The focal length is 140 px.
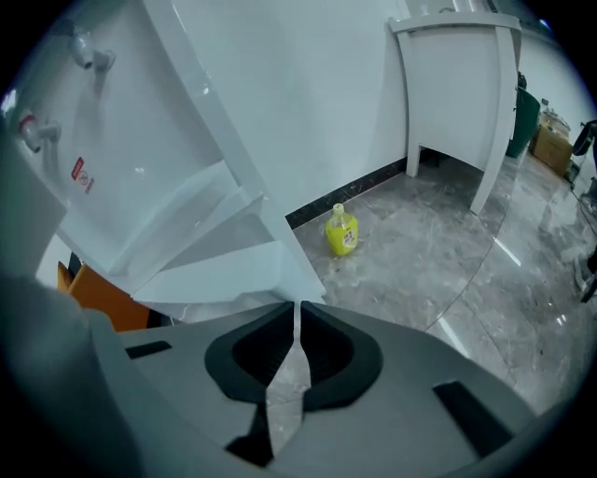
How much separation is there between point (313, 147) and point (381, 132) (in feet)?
1.178

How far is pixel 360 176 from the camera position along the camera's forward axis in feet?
2.091

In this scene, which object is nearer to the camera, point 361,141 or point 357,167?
point 361,141

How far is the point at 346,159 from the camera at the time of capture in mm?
551

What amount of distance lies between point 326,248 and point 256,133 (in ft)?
1.616

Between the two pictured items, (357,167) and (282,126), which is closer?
(282,126)

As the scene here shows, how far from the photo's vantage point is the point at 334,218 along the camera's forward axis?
419 mm

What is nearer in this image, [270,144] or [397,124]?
[270,144]

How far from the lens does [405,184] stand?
0.645m

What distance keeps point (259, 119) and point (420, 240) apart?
0.703 meters

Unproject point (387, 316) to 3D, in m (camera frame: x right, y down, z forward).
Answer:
(0.253, 0.233, 0.340)

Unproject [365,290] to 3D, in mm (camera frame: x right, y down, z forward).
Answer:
(208, 174, 415)

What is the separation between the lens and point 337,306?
414mm

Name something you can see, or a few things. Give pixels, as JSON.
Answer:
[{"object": "white table leg", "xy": [501, 126]}]

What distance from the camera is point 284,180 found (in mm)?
521

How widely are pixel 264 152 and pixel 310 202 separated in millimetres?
289

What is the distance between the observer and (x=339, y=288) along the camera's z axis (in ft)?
1.483

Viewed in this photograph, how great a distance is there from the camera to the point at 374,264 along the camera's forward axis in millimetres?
457
